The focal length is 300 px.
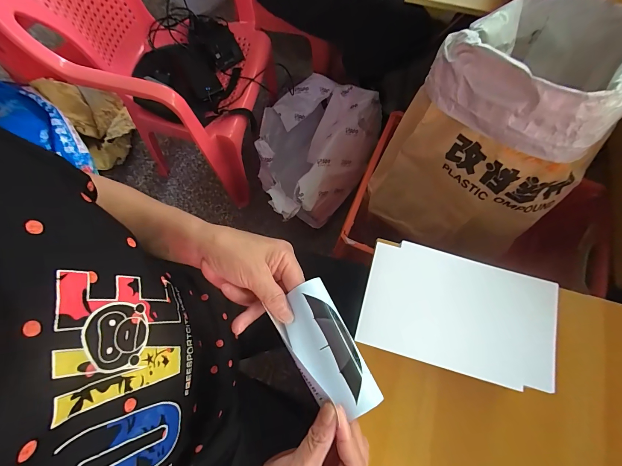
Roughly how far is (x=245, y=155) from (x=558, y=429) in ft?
3.37

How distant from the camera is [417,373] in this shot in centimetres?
38.5

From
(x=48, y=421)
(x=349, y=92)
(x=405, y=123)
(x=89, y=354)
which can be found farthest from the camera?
(x=349, y=92)

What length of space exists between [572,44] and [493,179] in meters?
0.35

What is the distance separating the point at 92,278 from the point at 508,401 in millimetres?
475

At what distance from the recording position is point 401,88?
1011mm

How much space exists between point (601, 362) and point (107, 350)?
0.57 m

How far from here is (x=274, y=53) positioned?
129.9 cm

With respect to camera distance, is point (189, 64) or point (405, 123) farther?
point (189, 64)

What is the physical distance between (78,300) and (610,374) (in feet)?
1.99

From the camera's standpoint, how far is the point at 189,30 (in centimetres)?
81.3

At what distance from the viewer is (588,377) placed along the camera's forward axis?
398 millimetres

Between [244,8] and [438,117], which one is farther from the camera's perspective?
[244,8]

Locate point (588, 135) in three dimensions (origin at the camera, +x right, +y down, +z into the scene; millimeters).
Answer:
(342, -120, 370)

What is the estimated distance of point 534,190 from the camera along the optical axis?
461 millimetres

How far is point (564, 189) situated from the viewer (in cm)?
52.0

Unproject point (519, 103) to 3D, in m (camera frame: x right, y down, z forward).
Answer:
(0.265, -0.165, 0.382)

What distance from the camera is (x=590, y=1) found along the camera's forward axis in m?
0.52

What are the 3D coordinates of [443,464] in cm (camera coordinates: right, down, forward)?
(15.7, 27.4, 35.4)

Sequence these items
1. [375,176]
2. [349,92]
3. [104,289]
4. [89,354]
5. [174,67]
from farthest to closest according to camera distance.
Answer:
[349,92] > [174,67] > [375,176] > [104,289] > [89,354]

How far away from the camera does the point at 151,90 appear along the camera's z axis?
55.6 centimetres

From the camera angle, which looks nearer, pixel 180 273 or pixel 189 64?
pixel 180 273

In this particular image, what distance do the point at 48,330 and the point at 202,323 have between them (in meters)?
0.21
